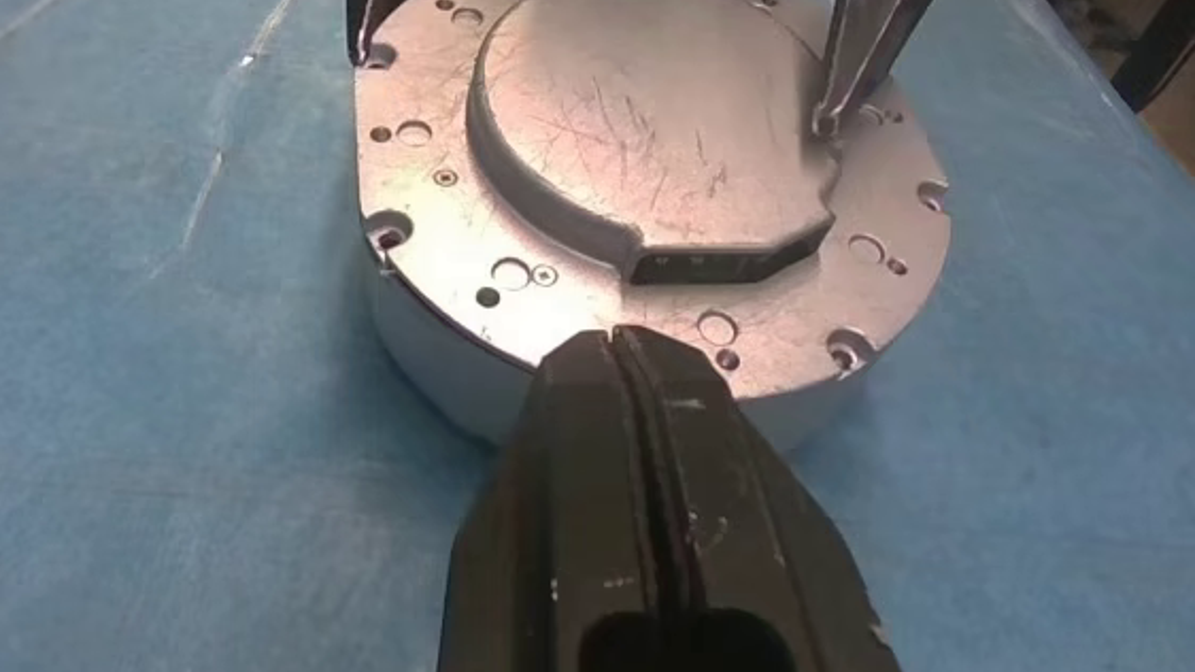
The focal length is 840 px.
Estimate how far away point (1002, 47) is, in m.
0.23
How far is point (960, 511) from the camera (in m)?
0.13
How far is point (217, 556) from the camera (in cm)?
11.8
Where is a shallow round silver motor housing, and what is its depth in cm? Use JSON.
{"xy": [592, 152], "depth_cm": 12.0}
